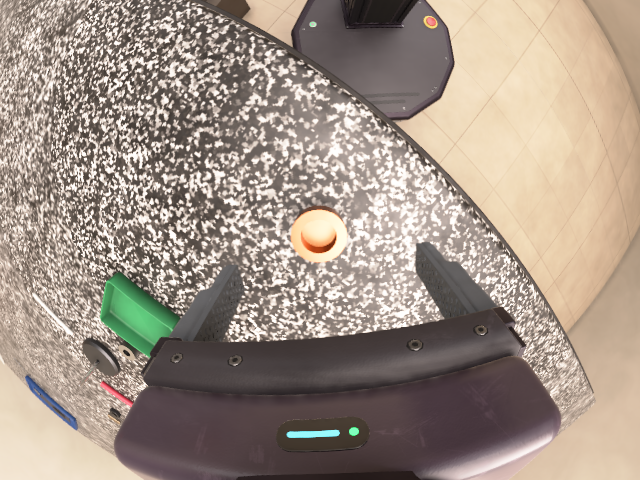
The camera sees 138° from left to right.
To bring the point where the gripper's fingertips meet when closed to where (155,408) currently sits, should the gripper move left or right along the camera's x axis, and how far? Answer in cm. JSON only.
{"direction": "left", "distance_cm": 4.7}

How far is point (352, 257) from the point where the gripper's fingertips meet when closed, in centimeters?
13.3

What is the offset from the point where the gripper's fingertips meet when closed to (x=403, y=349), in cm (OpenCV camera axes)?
(1.8, 1.2, -9.8)

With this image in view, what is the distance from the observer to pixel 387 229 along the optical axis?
280mm

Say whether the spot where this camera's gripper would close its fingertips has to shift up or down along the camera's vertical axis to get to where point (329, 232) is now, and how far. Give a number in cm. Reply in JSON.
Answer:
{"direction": "up", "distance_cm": 2.5}

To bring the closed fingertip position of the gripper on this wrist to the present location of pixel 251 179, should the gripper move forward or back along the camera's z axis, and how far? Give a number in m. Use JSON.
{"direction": "forward", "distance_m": 0.098}

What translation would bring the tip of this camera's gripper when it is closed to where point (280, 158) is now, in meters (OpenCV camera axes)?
(-0.044, -0.098, 0.090)

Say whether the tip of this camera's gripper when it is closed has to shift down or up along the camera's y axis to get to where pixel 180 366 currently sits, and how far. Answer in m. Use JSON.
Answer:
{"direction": "down", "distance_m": 0.020}

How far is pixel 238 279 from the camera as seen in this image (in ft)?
0.524

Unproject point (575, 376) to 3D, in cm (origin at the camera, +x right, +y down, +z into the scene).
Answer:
(73.3, 39.1, 43.5)

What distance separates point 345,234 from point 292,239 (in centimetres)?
5.3

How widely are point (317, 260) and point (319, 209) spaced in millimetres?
54

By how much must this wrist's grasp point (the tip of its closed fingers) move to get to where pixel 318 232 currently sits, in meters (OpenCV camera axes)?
(-0.006, -0.025, 0.118)

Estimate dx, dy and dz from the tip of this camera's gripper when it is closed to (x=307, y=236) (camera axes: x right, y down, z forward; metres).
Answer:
(-0.018, -0.021, 0.120)

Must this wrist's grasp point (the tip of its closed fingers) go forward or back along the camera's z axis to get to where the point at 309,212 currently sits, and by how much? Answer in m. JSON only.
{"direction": "forward", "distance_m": 0.092}

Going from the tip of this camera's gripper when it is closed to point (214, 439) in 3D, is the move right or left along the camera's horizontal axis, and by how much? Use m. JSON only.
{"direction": "left", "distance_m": 0.028}

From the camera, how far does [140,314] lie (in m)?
0.328

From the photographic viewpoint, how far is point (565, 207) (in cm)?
106.2

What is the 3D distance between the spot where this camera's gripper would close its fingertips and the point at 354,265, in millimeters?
137

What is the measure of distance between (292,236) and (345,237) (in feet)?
0.173
